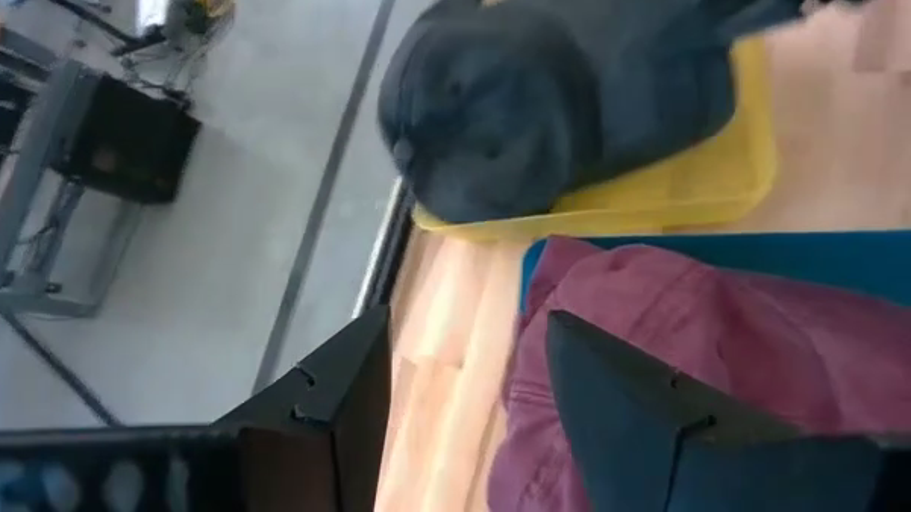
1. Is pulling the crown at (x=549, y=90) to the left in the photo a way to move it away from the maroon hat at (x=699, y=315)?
yes
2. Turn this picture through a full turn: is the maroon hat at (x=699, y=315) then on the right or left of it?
right
